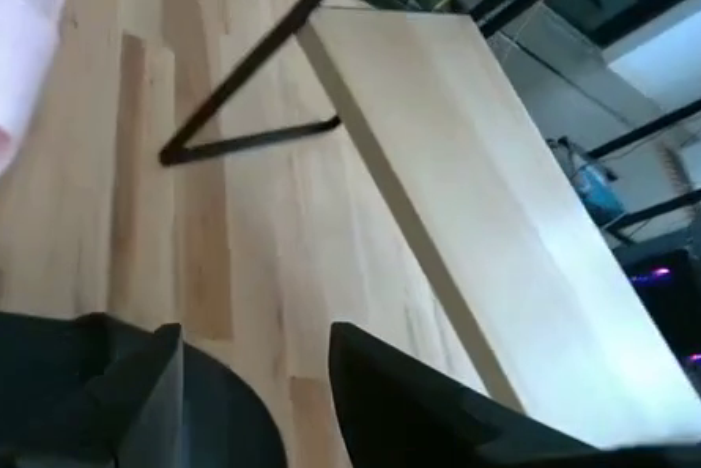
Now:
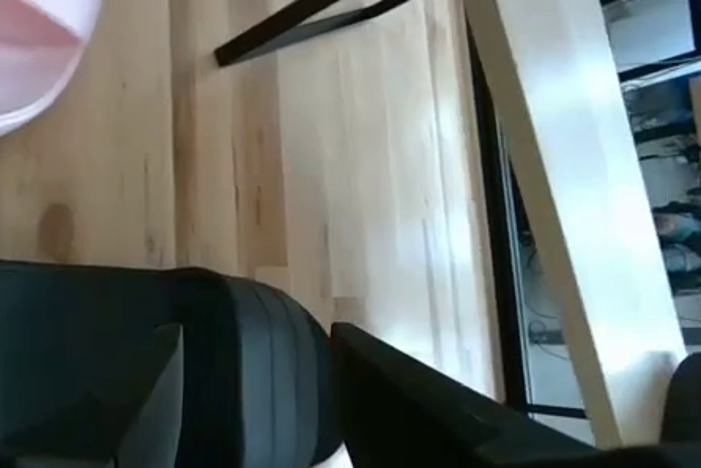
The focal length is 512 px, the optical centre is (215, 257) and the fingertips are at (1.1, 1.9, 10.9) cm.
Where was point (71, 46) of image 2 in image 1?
[3, 141]
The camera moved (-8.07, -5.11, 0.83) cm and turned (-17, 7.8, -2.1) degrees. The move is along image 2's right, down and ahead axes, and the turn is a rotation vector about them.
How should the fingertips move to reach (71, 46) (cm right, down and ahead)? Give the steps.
Same point in image 1: (3, 141)
Lens distortion: small
With the camera's turn undone = (3, 141) rotated by (17, -7.8, 2.1) degrees = (-112, -64)
Parallax in x = -112 - 71 = -183 px
Pixels from centre = -112 - 215 = -327 px
Depth = (focal length * move right - pixels from centre * move ahead) / parallax = (512 * (-8.07) - (-327) * 0.83) / (-183) = (-4131.84 - (-271.41)) / (-183) = -3860.43 / (-183) = 21.1 cm
Right of the camera = (x - centre x) * depth / focal length = (71 - 215) * 21.1 / 512 = -5.9 cm
Down from the camera = (y - centre y) * depth / focal length = (46 - 257) * 21.1 / 512 = -8.7 cm
Offset = (right, down, depth) - fingertips = (-5.9, -8.7, 21.1) - (1.1, 1.9, 10.9) = (-7.0, -10.6, 10.2) cm
Would the fingertips close on that exact spot? no
